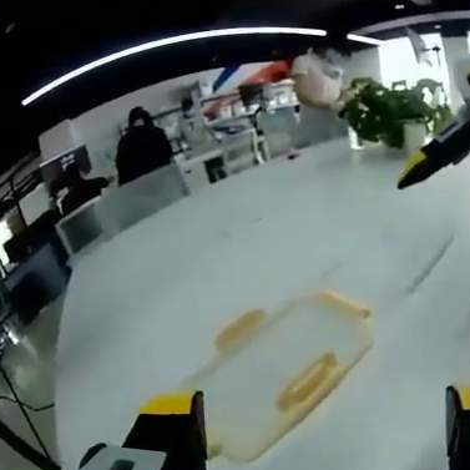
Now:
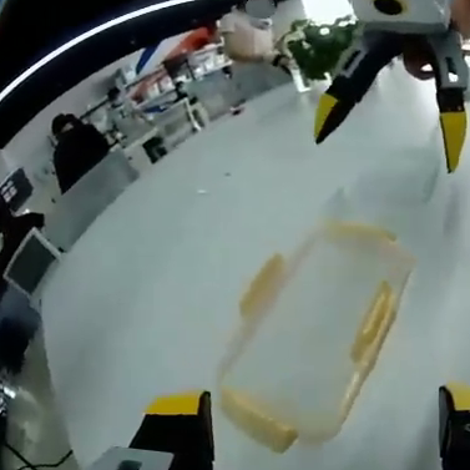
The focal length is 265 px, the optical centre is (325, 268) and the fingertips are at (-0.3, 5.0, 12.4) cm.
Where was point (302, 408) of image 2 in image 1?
[230, 434]
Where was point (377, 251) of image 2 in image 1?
[344, 324]
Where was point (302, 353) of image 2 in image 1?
[249, 392]
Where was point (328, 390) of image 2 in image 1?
[253, 425]
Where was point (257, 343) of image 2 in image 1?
[220, 374]
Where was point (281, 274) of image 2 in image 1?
[258, 326]
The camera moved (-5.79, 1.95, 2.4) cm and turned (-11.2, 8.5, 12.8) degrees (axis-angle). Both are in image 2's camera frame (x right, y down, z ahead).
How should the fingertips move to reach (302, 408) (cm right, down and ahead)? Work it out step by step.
Match in image 1: (230, 434)
Lens distortion: too large to triangulate
Estimated depth ≈ 16.1 cm
Right of the camera ≈ -1.6 cm
Down from the camera ≈ 9.4 cm
Offset = (right, down, depth) - fingertips = (-1.6, 9.4, 16.1) - (-0.3, 5.0, 12.4) = (-1.3, 4.4, 3.7) cm
Between the fingers? no
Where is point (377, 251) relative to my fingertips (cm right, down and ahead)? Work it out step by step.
Match in image 1: (344, 324)
Lens distortion: small
Without the rotation = (344, 324) rotated by (11.2, -8.5, -12.8) degrees = (311, 271)
Shift in x = 311 - 377 = -66 px
Pixels from centre = 311 - 325 = -14 px
Depth = (focal length × move right - pixels from centre × move ahead) / shift = (265 × (-5.79) - (-14) × 2.4) / (-66) = (-1534.35 - (-33.6)) / (-66) = -1500.75 / (-66) = 22.7 cm
Right of the camera = (x - centre x) × depth / focal length = (377 - 325) × 22.7 / 265 = 4.5 cm
Down from the camera = (y - centre y) × depth / focal length = (251 - 268) × 22.7 / 265 = -1.5 cm
Offset = (right, down, depth) - fingertips = (4.5, -1.5, 22.7) - (-0.3, 5.0, 12.4) = (4.8, -6.5, 10.3) cm
Between the fingers? no
